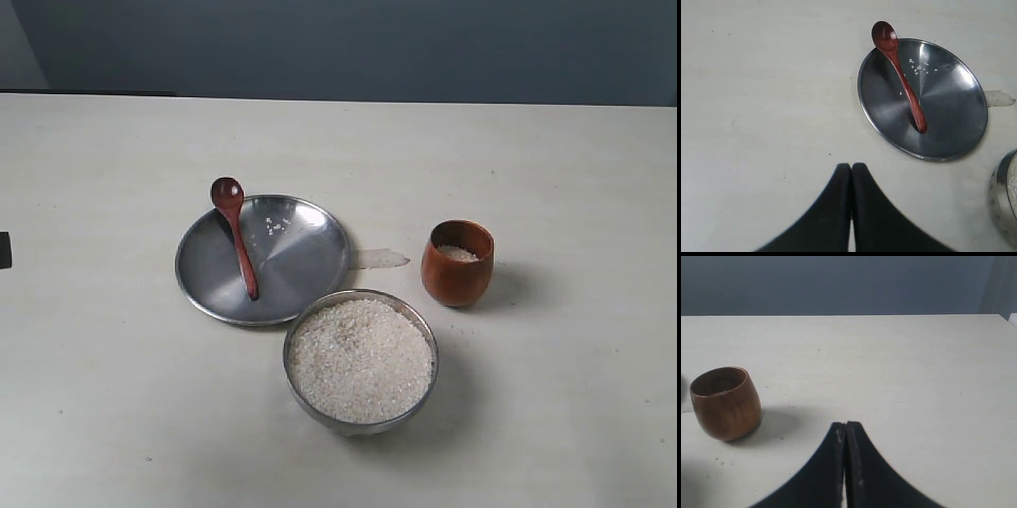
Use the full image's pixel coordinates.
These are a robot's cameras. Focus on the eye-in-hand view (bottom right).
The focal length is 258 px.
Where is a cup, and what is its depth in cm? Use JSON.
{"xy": [725, 403], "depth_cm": 29.6}
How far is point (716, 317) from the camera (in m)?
0.682
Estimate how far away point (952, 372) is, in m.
0.459
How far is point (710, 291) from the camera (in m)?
0.859
